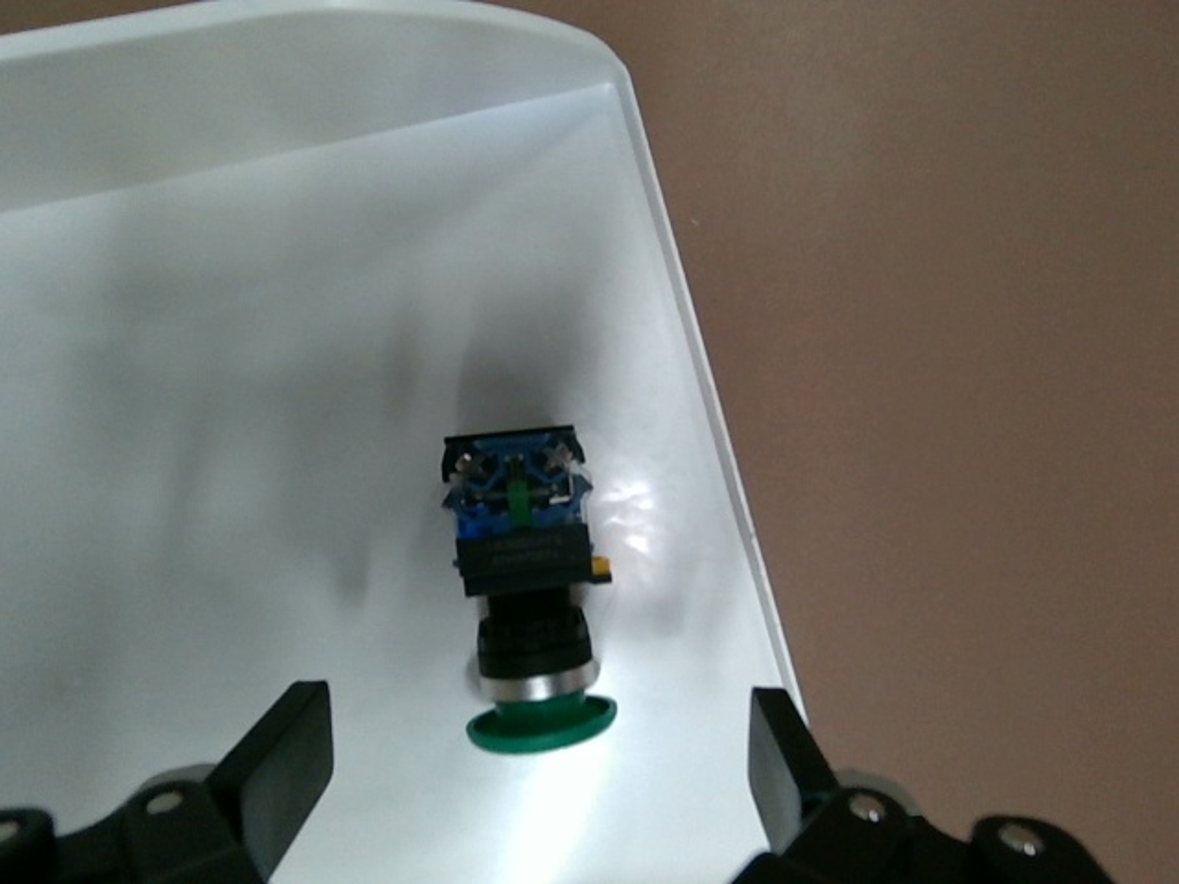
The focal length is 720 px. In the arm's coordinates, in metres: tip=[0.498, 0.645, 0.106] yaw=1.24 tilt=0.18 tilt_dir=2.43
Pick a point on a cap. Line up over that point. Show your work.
Cap: pixel (542, 724)
Where the gripper would land: (546, 682)
Offset right in the picture ≈ -0.001 m
Offset up in the picture ≈ -0.012 m
Picture right, in the arm's axes = (cos(yaw), sin(yaw)) = (cos(1.24), sin(1.24)) = (0.325, 0.946)
Picture up, in the arm's axes = (-sin(yaw), cos(yaw)) = (-0.946, 0.325)
Move = offset right × picture right + offset up × picture up = -0.001 × (0.325, 0.946) + (-0.012) × (-0.946, 0.325) = (0.011, -0.005) m
Goal = tip + move = (0.498, 0.645) + (0.011, -0.005) = (0.509, 0.640) m
Length of the move = √(0.011² + (-0.005)²) = 0.012 m
Lined up before moving (within 0.02 m)? 0.012 < 0.02, so yes
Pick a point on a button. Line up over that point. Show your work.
Button: pixel (524, 571)
Where the gripper would land: (546, 682)
Offset right in the picture ≈ -0.005 m
Offset up in the picture ≈ 0.028 m
Picture right, in the arm's axes = (cos(yaw), sin(yaw)) = (cos(1.24), sin(1.24)) = (0.325, 0.946)
Picture up, in the arm's axes = (-sin(yaw), cos(yaw)) = (-0.946, 0.325)
Move = offset right × picture right + offset up × picture up = -0.005 × (0.325, 0.946) + 0.028 × (-0.946, 0.325) = (-0.028, 0.004) m
Goal = tip + move = (0.498, 0.645) + (-0.028, 0.004) = (0.470, 0.649) m
Length of the move = √((-0.028)² + 0.004²) = 0.028 m
Lined up before moving (within 0.02 m)? 0.028 ≥ 0.02, so no
